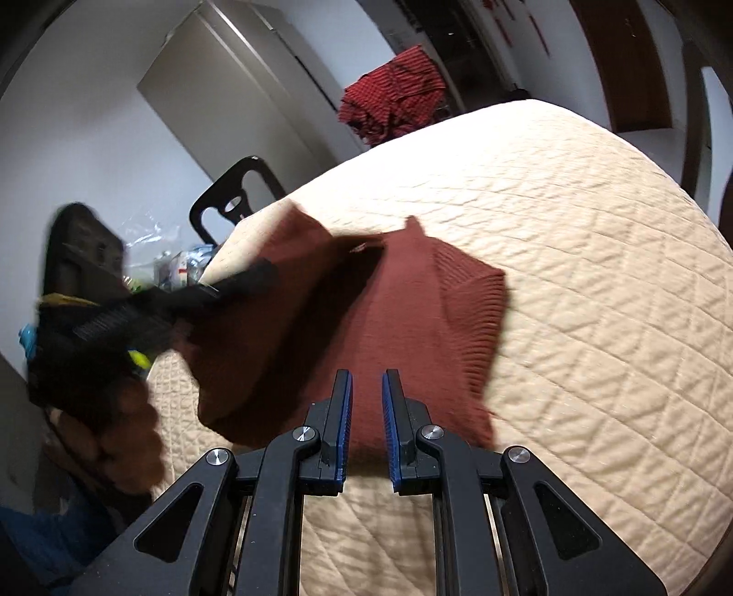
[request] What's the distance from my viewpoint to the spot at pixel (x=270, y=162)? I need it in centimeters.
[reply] Around 104.1cm.
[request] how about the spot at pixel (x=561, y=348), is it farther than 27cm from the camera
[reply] No.
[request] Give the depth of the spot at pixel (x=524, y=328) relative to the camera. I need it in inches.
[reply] Around 5.8in.
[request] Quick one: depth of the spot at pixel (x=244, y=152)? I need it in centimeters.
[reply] Around 102.2cm.
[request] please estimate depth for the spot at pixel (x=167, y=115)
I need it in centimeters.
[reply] Around 85.3cm.
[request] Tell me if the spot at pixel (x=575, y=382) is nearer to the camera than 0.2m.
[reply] Yes.
